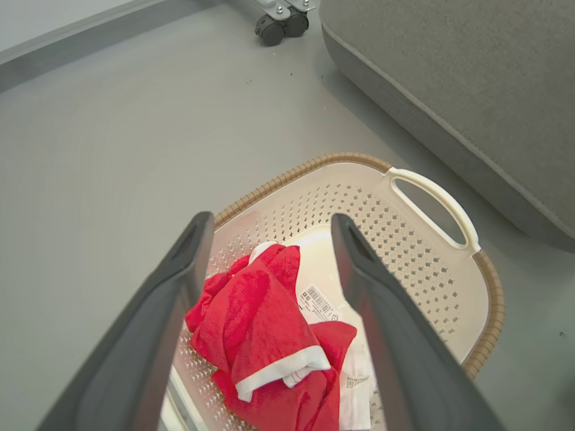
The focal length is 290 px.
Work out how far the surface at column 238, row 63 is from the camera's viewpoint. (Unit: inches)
That's 23.2 inches.
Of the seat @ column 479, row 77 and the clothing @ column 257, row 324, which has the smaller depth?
The clothing, by the look of it.
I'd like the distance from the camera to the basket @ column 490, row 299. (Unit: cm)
Around 27.6 centimetres.
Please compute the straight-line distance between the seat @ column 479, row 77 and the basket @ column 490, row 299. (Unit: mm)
Roughly 247 millimetres in a straight line.
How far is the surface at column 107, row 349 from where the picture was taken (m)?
The depth is 0.060 metres.
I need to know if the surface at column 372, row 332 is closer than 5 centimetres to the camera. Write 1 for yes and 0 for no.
0
